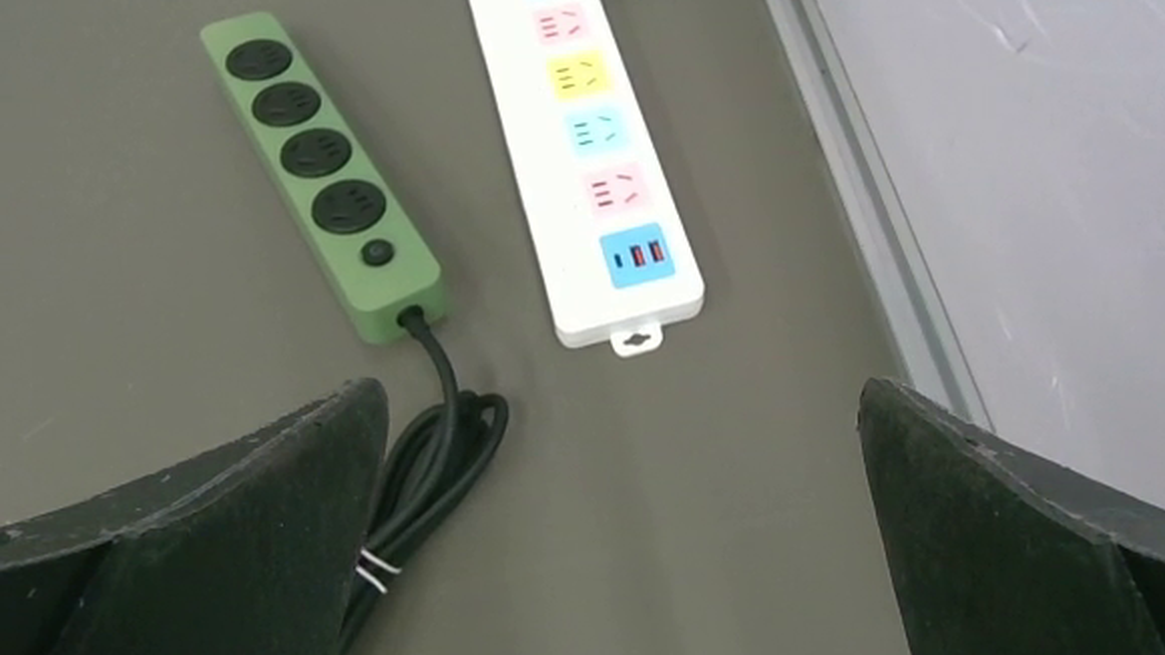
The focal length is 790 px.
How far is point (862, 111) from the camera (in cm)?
52.1
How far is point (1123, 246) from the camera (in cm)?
31.6
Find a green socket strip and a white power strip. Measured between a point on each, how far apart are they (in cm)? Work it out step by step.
Green socket strip: pixel (382, 270), depth ≈ 37.9 cm
White power strip: pixel (617, 264), depth ≈ 41.0 cm
Gap in the image plane ≈ 11.2 cm
Depth gap = 41.0 − 37.9 = 3.1 cm
Straight-line distance = √(gap in the image plane² + depth gap²) = √(11.2² + 3.1²) = 11.6 cm
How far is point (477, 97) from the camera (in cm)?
49.4
